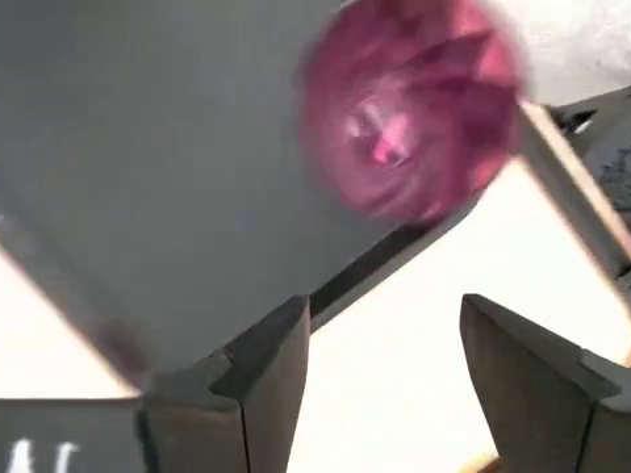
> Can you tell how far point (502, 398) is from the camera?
About 0.081 metres.
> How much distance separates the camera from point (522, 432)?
About 0.073 metres.
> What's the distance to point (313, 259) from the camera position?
About 0.332 metres.
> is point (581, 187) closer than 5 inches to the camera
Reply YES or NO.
NO.
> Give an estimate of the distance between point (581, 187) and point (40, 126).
About 0.406 metres.
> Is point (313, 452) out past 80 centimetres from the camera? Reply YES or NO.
NO.
